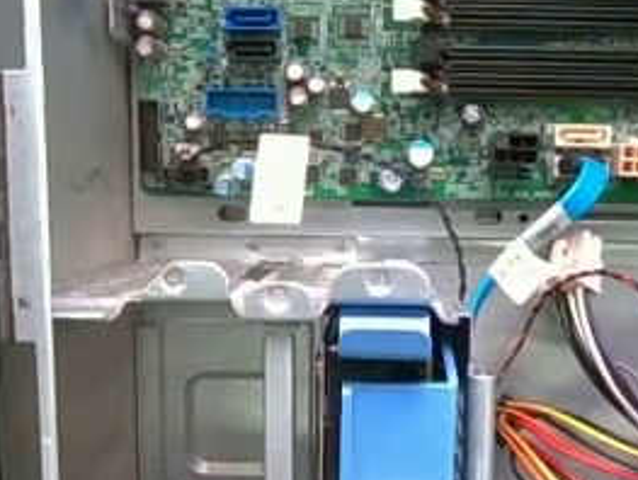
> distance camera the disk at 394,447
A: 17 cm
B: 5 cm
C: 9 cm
A: 17 cm
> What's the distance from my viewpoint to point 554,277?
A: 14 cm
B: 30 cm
B: 30 cm
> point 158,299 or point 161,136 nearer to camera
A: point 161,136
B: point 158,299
B: point 158,299
